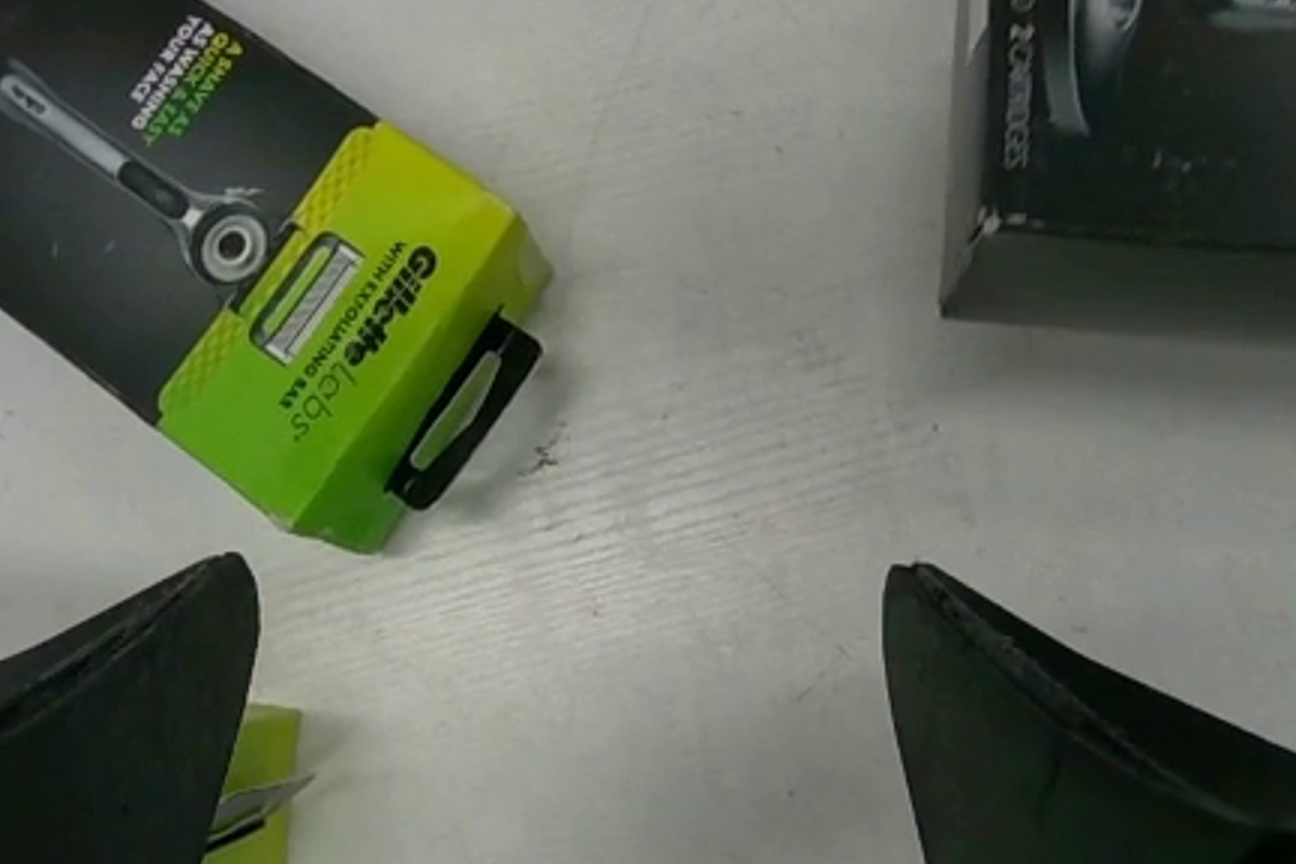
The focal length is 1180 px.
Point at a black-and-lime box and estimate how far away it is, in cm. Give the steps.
Position in the image: (295, 289)
Edge pixels: (79, 367), (304, 71)
Span in the image = sqrt((304 - 79)**2 + (367 - 71)**2) = 372 px
Actual span ~ 9.4 cm
Distance from the camera = focal length * actual span / span in the image = 1180 * 9.4 / 372 = 29.8 cm
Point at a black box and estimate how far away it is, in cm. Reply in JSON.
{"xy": [1267, 94], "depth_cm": 20.6}
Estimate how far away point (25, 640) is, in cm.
34.5
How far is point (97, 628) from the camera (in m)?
0.116
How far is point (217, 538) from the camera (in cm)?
34.2
